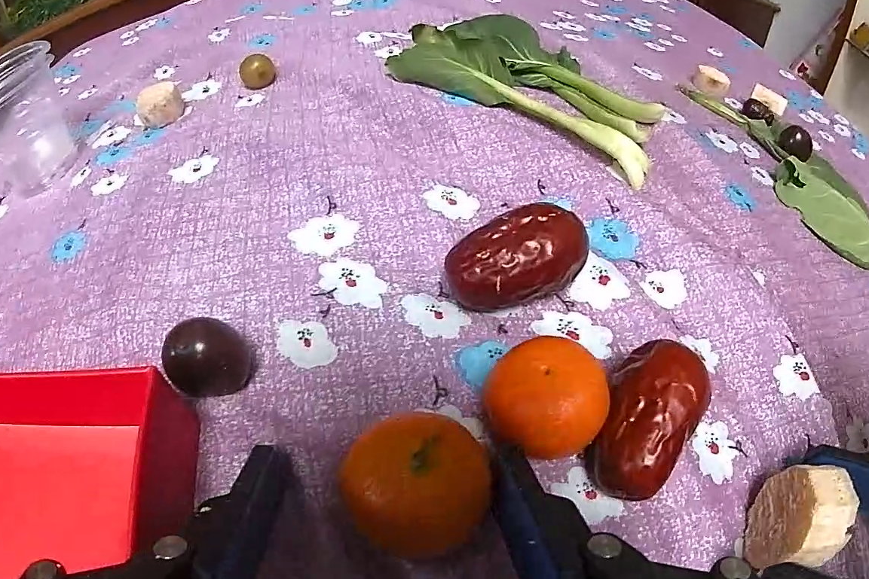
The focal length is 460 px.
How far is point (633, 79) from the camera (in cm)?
25.8
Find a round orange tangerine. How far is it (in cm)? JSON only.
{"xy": [416, 484], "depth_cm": 9.5}
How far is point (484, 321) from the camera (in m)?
0.150
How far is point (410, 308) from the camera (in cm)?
15.5
